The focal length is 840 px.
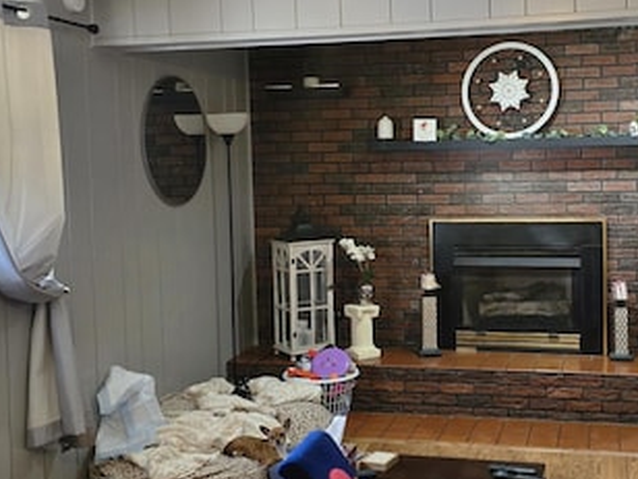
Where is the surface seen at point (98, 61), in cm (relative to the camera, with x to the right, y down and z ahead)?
(-101, -83, 398)

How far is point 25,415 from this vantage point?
11.8 ft

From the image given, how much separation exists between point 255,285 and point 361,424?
55.8 inches

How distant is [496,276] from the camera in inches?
208

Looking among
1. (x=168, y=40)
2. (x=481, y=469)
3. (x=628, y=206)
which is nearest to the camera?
(x=481, y=469)

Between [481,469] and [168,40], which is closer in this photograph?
[481,469]

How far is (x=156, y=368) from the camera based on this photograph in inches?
181

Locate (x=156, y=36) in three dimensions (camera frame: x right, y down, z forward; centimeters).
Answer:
(-73, -92, 387)

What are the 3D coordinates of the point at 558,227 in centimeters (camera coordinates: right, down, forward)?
(149, -8, 512)

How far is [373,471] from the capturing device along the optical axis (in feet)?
9.00

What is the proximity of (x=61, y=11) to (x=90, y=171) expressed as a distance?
2.34 ft

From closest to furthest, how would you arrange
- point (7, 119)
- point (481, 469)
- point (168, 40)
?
point (481, 469)
point (7, 119)
point (168, 40)

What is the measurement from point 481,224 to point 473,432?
135 cm

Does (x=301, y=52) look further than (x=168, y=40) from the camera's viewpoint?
Yes

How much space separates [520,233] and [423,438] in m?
1.46

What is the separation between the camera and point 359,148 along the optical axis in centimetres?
557

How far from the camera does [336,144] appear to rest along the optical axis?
5.61 m

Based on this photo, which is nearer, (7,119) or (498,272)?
(7,119)

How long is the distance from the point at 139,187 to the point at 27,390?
1222 mm

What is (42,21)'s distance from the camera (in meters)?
3.43

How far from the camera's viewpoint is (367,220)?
5.58 m

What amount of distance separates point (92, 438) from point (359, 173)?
2434mm

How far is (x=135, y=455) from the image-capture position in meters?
3.98
